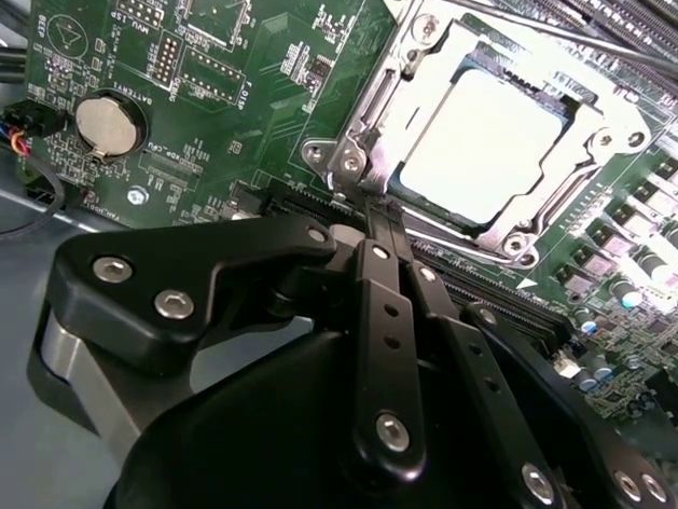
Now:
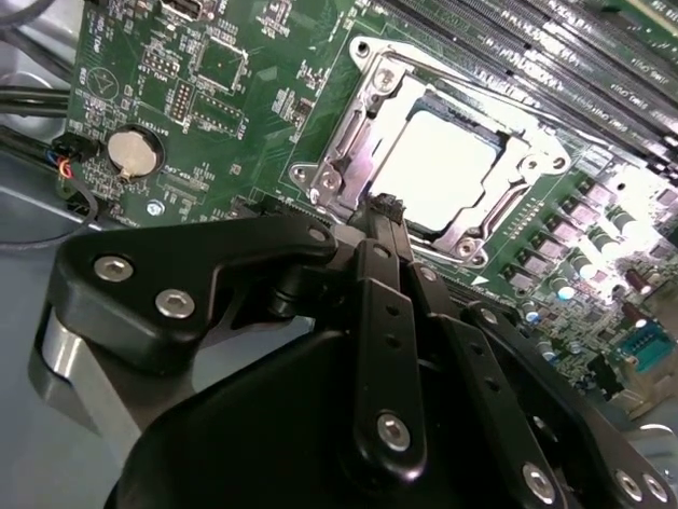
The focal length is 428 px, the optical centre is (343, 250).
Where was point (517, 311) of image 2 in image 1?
[569, 319]
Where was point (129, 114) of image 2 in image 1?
[102, 77]
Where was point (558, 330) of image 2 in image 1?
[615, 342]
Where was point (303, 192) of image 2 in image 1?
[318, 176]
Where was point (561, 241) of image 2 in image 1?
[629, 236]
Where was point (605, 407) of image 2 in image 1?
[670, 432]
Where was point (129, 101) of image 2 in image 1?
[102, 60]
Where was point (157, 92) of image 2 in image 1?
[137, 47]
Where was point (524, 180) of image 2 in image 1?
[593, 160]
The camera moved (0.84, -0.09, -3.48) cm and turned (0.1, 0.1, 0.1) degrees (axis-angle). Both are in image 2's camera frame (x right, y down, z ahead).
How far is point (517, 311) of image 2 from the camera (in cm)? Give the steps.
Match in image 1: (569, 319)
Lens distortion: small
With the camera's turn undone = (569, 319) rotated by (-0.1, -0.1, -0.1) degrees = (568, 319)
Shift in x = 568 − 517 = 51 px
Pixels from centre = 568 − 343 = 225 px
Depth = (focal length × move right − pixels from centre × move ahead) / shift = (428 × 0.84 − 225 × (-3.48)) / 51 = (359.52 − (-783)) / 51 = 1142.52 / 51 = 22.4 cm
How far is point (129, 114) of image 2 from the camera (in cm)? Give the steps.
Match in image 1: (102, 77)
Lens distortion: small
With the camera's turn undone = (102, 77) rotated by (-0.1, -0.1, -0.1) degrees = (101, 78)
Shift in y = 78 − 114 = -36 px
Pixels from centre = 78 − 250 = -172 px
Depth = (focal length × move down − pixels from centre × move ahead) / shift = (428 × (-0.09) − (-172) × (-3.48)) / (-36) = (-38.52 − 598.56) / (-36) = -637.08 / (-36) = 17.7 cm
